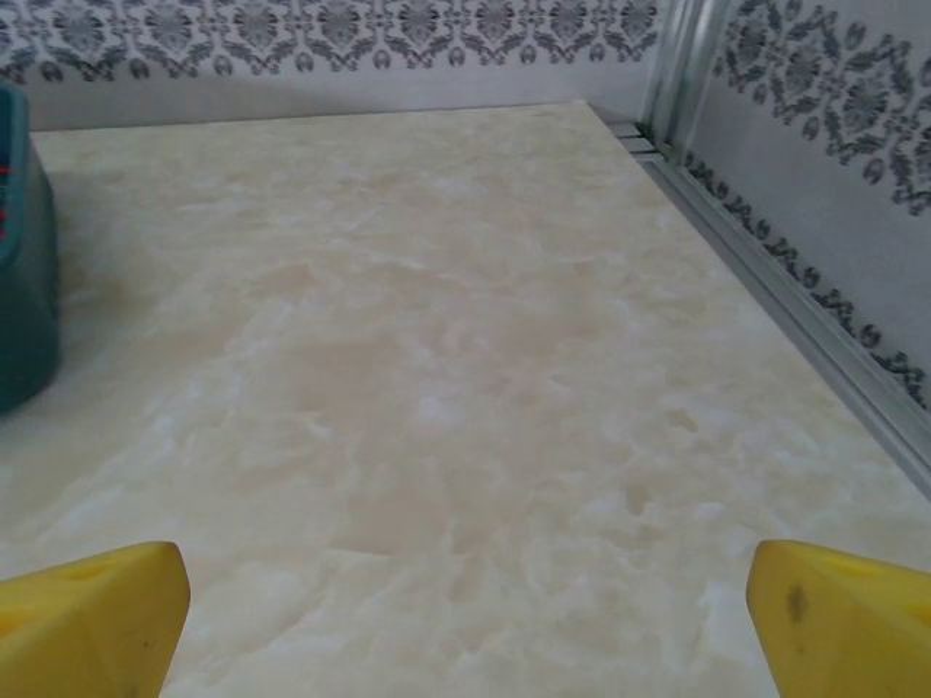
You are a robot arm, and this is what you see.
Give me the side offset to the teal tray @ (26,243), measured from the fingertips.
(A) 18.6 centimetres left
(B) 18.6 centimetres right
A
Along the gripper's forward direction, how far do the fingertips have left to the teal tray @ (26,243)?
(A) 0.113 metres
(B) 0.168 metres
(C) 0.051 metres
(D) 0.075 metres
B
